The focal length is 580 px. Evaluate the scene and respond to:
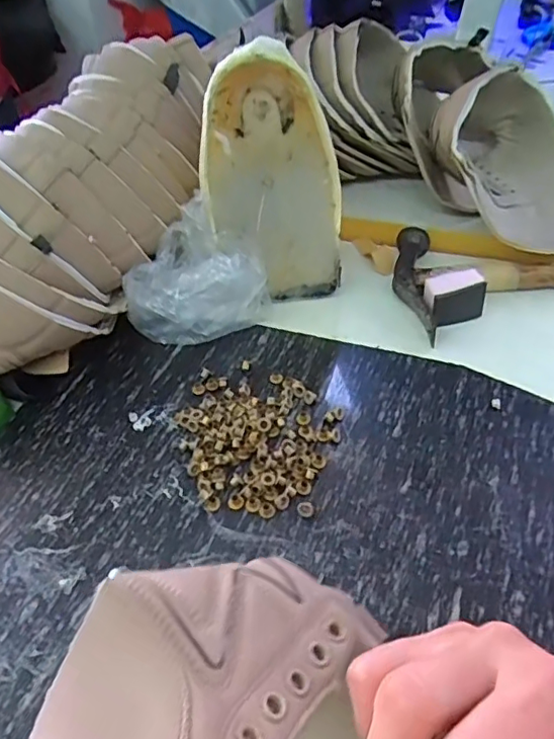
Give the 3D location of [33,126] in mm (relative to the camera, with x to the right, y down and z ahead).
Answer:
(-187, -187, 450)

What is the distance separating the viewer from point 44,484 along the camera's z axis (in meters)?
0.389

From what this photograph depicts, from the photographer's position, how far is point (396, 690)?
6.78 inches

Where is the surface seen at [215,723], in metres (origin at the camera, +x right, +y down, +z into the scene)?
(-0.019, 0.108, 0.178)

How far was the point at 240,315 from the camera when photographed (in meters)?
0.489

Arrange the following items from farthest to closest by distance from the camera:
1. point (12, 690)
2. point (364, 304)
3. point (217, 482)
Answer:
point (364, 304) > point (217, 482) > point (12, 690)

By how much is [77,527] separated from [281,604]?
186 millimetres

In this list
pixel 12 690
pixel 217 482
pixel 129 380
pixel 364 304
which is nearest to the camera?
pixel 12 690

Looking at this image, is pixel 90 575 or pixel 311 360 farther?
pixel 311 360

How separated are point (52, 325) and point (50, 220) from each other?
0.075m

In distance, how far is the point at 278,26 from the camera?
3.176ft

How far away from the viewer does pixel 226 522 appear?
359 mm

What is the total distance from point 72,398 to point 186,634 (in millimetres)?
290

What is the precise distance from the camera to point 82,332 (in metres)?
0.449

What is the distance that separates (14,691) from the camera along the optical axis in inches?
11.64

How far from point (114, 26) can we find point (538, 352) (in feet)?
5.609

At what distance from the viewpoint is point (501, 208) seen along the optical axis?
1.796 ft

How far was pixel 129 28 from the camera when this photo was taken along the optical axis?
5.682 ft

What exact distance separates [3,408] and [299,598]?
1.014 ft

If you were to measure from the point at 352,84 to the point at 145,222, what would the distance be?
252 millimetres

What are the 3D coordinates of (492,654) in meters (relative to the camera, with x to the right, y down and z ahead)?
(0.070, 0.093, 0.190)

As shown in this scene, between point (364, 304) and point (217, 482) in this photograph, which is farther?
point (364, 304)

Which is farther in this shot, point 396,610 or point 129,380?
point 129,380
